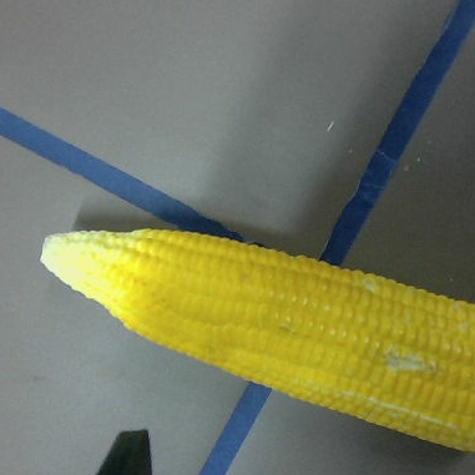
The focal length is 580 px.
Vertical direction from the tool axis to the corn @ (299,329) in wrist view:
Up
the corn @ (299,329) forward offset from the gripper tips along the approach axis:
3.3 cm
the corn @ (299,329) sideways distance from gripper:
Left 0.5 cm
